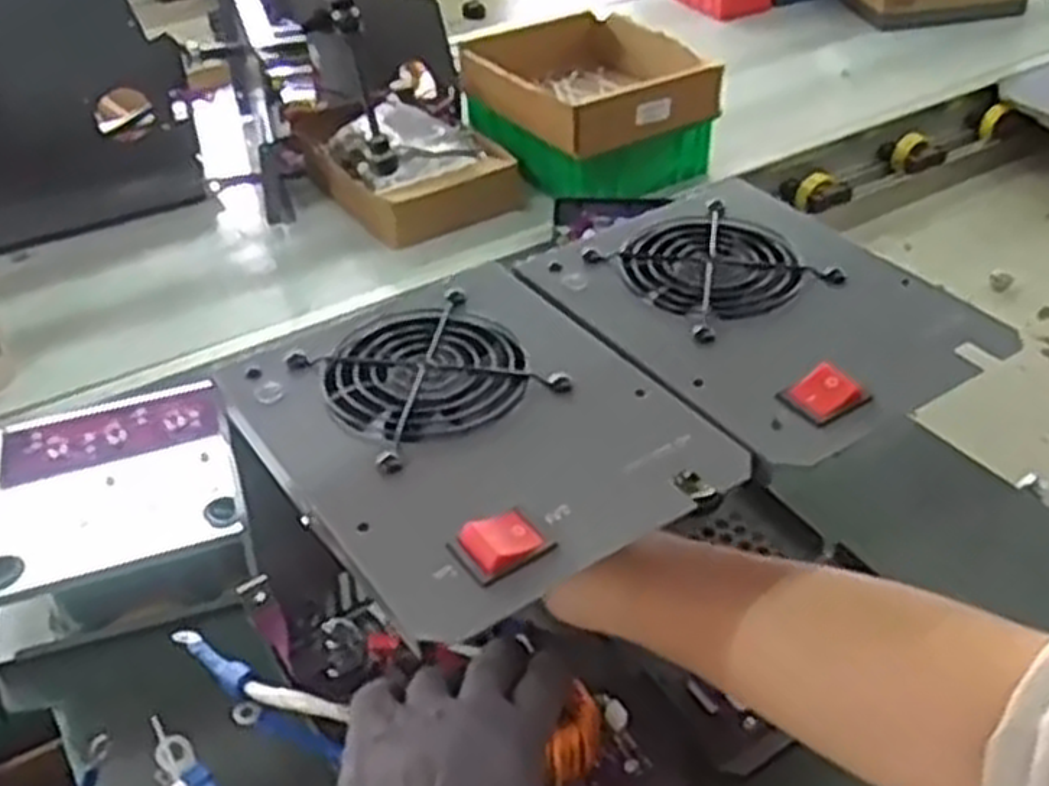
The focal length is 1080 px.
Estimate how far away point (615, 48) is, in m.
1.045
